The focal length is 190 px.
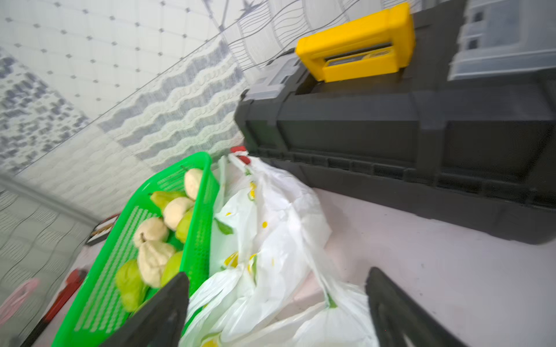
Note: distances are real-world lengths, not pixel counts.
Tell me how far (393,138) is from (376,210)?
5.79 inches

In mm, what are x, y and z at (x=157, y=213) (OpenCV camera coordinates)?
(-327, 115, 541)

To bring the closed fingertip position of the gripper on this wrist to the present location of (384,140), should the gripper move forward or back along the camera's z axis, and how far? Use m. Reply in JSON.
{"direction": "forward", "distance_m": 0.105}

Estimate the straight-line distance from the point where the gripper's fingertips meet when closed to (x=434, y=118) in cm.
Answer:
17.1

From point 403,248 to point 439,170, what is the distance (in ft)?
0.397

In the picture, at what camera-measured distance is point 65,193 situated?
0.673 m

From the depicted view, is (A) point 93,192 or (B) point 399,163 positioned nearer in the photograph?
(B) point 399,163

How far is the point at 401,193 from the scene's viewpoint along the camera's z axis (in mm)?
246

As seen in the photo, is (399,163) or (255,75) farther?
(255,75)

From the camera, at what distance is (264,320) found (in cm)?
24.9

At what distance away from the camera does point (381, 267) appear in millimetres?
258

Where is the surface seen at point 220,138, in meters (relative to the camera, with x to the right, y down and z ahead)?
(-0.160, -0.085, 0.566)

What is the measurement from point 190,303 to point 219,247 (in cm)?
9.8

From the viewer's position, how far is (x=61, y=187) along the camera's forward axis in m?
0.655

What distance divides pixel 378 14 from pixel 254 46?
299 mm

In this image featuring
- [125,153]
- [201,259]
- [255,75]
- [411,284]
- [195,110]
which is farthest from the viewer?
[125,153]

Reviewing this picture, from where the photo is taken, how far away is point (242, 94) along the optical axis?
0.344 metres

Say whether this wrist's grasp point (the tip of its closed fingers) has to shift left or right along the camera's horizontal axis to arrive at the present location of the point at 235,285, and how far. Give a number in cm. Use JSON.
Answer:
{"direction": "left", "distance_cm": 5.7}

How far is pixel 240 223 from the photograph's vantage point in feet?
1.077

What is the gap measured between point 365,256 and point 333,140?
0.161 m

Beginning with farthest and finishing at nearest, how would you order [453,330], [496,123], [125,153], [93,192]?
[93,192] → [125,153] → [453,330] → [496,123]

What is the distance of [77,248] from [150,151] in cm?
49.0

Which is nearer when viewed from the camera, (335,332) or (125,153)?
(335,332)

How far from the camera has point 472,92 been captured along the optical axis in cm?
14.8

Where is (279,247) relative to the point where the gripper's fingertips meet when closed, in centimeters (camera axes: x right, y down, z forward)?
(0.5, 4.4, 16.0)

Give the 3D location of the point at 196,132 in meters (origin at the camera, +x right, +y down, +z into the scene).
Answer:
(-0.222, -0.098, 0.549)

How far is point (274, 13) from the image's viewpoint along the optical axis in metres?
0.388
